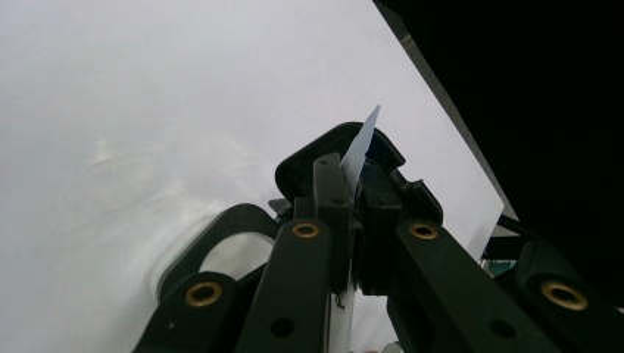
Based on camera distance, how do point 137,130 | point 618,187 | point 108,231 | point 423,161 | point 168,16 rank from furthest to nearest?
point 618,187 > point 423,161 > point 168,16 > point 137,130 > point 108,231

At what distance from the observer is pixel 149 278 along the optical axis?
219mm

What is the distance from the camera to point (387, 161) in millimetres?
130

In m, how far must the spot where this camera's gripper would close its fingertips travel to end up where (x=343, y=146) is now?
0.033

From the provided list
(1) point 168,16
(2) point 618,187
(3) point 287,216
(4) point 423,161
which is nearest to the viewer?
(3) point 287,216

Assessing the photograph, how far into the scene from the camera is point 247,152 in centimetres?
27.6

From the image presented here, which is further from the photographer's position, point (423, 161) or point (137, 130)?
point (423, 161)

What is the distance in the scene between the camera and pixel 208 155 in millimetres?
258

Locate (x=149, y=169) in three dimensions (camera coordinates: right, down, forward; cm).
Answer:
(-11.9, -0.5, 23.2)

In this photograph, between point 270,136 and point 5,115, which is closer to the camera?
point 5,115

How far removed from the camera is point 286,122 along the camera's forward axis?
302 mm

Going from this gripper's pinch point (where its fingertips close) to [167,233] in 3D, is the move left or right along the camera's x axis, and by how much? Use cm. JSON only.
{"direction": "left", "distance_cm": 11.5}

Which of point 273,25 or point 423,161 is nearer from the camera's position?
point 273,25

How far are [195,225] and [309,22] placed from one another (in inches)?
9.50

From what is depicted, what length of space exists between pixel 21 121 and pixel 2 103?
0.045 feet

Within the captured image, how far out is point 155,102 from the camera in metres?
0.243

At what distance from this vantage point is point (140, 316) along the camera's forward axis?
0.213 m

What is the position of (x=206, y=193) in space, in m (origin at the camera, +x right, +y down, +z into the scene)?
(-0.083, 0.013, 0.251)

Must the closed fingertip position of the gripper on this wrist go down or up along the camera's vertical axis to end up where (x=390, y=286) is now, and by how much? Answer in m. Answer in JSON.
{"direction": "down", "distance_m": 0.027}

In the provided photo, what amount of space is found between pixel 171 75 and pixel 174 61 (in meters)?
0.014

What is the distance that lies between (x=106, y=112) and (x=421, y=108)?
34.8 centimetres

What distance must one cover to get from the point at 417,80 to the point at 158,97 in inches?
12.61

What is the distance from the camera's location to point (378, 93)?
1.239 feet

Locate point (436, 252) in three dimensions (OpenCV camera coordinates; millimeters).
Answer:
(26, 16, 66)

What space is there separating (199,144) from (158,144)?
0.030 meters

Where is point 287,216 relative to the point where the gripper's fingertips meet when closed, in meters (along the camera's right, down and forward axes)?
(-0.024, 0.022, 0.078)

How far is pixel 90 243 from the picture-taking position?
20.6 centimetres
